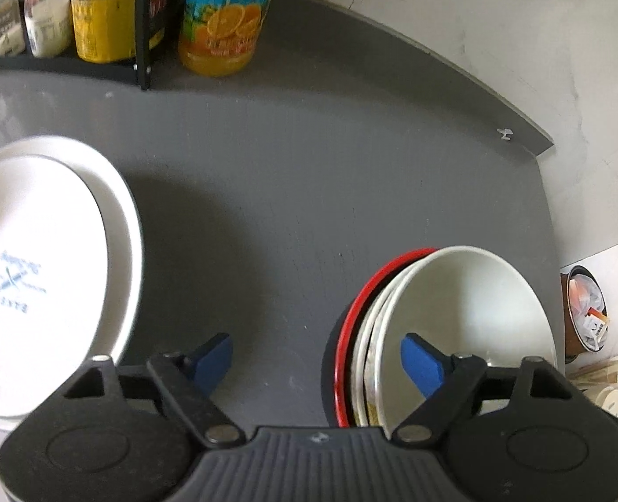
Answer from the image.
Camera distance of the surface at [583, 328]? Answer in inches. 22 in
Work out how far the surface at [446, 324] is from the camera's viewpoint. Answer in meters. 0.21 m
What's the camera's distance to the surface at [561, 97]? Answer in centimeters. 37 cm
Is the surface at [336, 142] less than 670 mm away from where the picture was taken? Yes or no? yes
